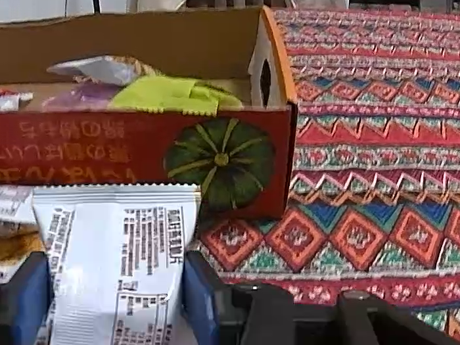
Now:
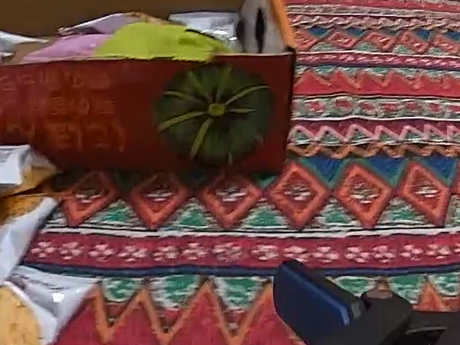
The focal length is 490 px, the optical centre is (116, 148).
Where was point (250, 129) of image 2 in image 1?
[252, 178]
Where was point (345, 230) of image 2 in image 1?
[339, 273]
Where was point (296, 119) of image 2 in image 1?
[297, 168]
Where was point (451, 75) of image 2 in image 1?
[449, 124]
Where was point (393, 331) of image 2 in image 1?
on the gripper
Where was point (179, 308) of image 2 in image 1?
hidden
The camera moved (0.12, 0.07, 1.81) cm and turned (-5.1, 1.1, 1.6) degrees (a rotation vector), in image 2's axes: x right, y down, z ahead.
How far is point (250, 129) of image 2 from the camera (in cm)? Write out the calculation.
Same point in image 1: (252, 178)
Lens distortion: small
Corrected for the turn = (252, 178) rotated by (5.1, -1.1, -1.6) degrees = (242, 131)
Disparity in x = 242 − 250 = -8 px, too small to triangulate
Depth by eye ≈ 23.4 cm
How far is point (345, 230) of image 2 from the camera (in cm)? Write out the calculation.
Same point in image 1: (339, 273)
Lens distortion: too large to triangulate
Depth by eye ≈ 20.6 cm
